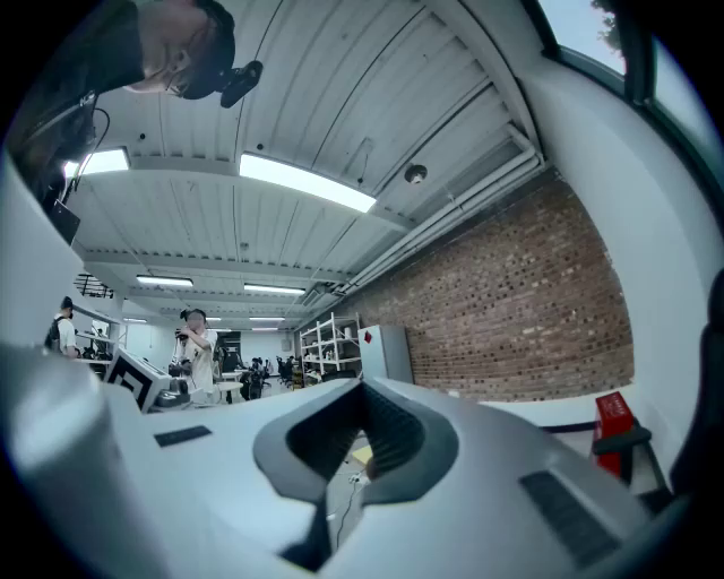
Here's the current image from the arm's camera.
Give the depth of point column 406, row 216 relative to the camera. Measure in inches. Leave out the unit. 86.2
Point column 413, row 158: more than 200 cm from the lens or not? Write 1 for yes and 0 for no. 0
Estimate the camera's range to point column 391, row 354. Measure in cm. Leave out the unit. 219.8
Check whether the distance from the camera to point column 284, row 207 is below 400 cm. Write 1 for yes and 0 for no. 1
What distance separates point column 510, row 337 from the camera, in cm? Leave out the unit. 138.1
